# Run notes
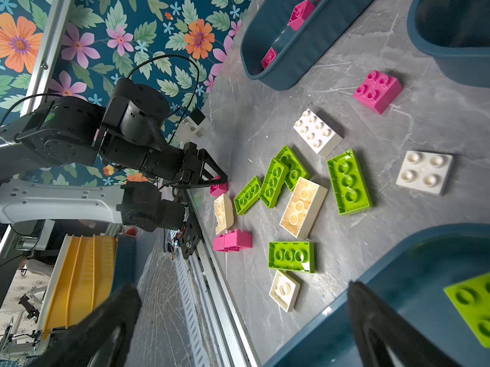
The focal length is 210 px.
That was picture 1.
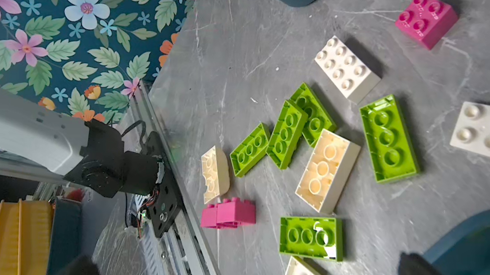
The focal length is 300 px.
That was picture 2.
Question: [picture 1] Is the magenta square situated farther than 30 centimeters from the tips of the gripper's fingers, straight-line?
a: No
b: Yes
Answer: a

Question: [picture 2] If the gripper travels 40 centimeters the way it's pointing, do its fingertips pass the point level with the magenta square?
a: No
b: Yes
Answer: b

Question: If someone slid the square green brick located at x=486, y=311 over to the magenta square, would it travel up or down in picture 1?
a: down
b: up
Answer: b

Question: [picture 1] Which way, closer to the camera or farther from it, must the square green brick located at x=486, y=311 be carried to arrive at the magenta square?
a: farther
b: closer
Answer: a

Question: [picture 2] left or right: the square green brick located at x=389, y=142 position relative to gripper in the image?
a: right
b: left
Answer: a

